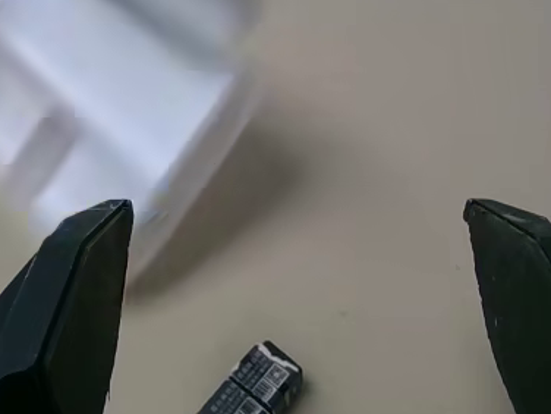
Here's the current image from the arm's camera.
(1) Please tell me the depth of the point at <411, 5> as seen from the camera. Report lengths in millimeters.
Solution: 268 mm
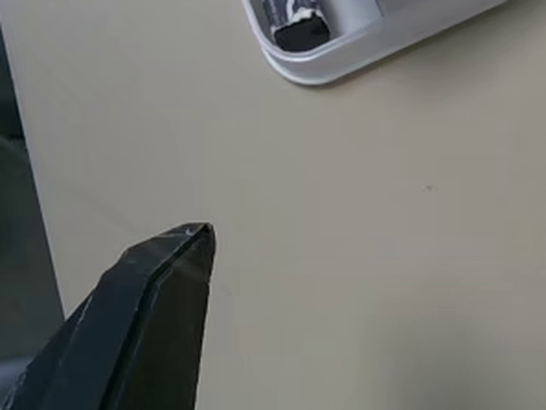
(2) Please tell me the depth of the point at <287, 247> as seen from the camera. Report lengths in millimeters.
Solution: 208 mm
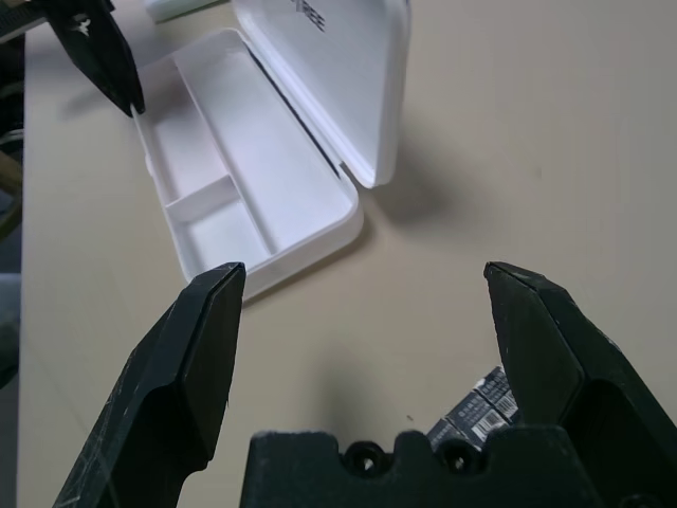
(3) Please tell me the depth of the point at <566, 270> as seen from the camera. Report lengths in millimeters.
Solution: 165 mm
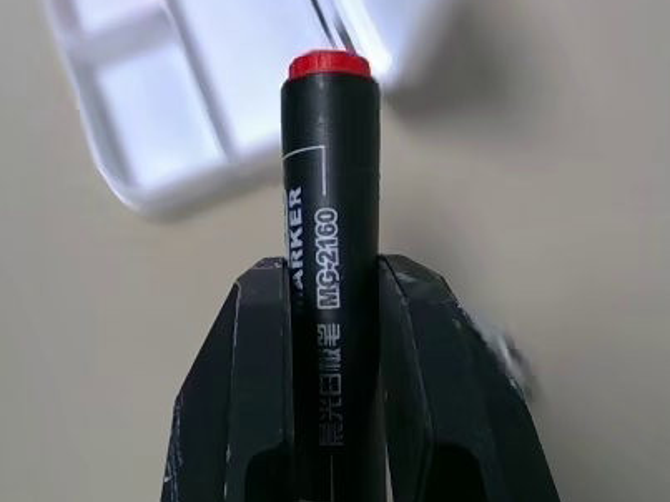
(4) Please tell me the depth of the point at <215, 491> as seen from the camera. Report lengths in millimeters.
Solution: 76 mm
